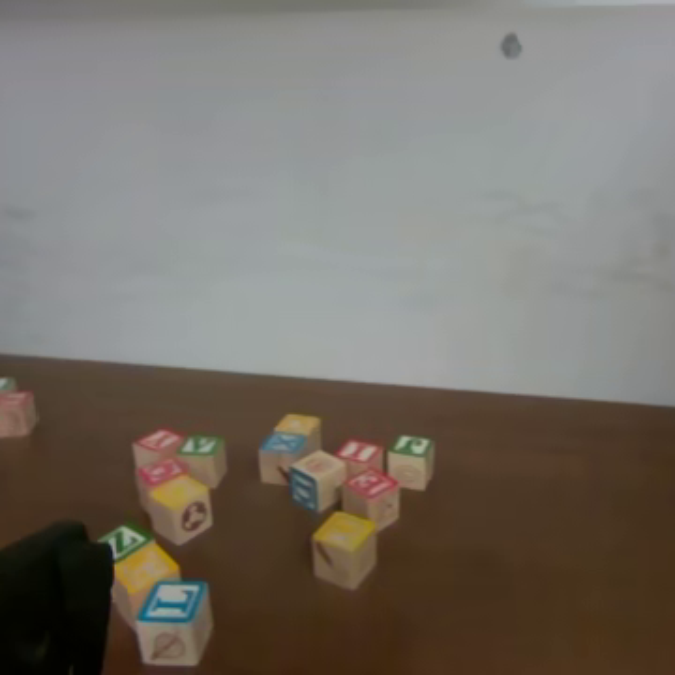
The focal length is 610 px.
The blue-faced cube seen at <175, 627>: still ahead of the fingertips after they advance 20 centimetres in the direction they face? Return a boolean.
False

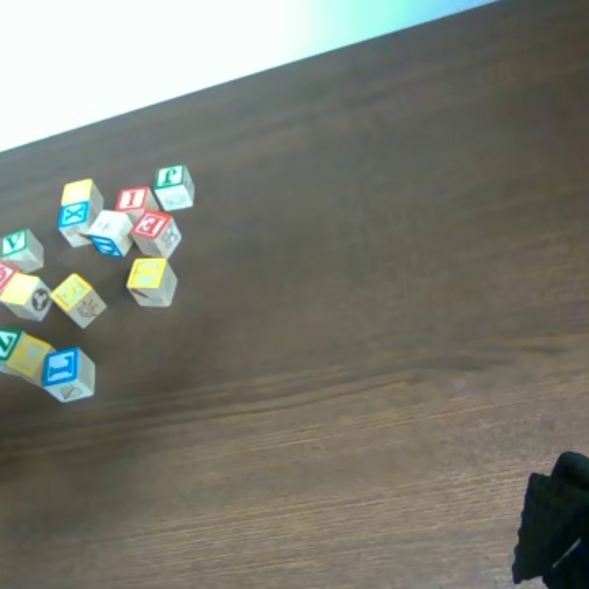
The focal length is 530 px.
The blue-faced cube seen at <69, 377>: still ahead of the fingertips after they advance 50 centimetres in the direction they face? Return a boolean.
False

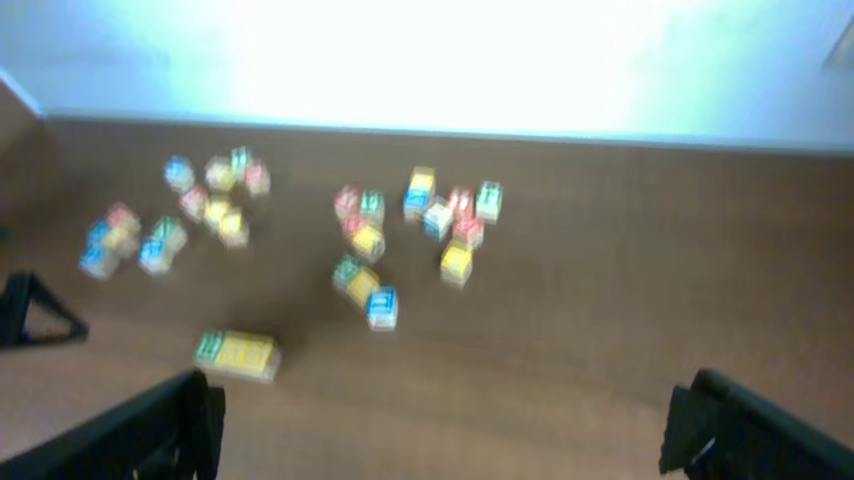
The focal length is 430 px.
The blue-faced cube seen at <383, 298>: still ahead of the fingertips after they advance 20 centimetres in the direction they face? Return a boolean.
True

